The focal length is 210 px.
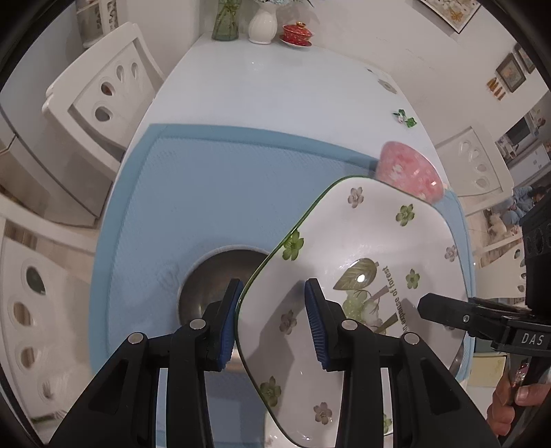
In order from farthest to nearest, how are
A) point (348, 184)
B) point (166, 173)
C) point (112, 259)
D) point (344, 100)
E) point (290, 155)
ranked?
point (344, 100) → point (290, 155) → point (166, 173) → point (112, 259) → point (348, 184)

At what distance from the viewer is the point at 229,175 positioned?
27.0 centimetres

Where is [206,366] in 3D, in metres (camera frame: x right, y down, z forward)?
(-0.024, 0.048, 0.062)

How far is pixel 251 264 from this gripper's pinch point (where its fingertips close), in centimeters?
6.3

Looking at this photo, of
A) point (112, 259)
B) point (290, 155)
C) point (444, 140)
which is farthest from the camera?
point (444, 140)

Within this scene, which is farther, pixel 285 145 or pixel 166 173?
pixel 285 145

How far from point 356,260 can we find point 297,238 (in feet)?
0.179

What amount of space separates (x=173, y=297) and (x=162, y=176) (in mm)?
156

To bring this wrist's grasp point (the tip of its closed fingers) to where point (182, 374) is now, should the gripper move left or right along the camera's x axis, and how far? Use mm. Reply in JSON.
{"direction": "left", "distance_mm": 27}

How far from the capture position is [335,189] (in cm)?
12.8

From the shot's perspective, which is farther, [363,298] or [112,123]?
[112,123]

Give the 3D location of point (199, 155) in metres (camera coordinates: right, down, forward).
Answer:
(-0.103, -0.105, 0.269)

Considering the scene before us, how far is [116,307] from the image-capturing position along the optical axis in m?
0.188

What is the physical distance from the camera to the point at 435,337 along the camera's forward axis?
5.02 inches

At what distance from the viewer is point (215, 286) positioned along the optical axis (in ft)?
0.599

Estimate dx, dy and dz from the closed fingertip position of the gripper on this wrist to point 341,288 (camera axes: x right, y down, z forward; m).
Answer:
(0.049, 0.006, 0.012)

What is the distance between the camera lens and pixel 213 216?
24.8 centimetres

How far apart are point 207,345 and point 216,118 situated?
1.107 ft

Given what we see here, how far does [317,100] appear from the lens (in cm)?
37.9

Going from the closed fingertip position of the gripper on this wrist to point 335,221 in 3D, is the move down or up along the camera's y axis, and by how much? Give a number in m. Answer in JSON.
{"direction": "up", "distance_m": 0.041}

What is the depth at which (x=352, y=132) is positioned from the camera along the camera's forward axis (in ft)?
1.194

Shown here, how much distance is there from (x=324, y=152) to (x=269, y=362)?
0.307m

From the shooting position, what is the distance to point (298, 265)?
0.123 meters

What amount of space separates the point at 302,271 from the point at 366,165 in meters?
0.289

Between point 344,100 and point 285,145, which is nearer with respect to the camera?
point 285,145

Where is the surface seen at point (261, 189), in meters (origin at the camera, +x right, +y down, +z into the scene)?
(-0.017, -0.055, 0.273)

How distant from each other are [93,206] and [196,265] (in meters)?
1.036
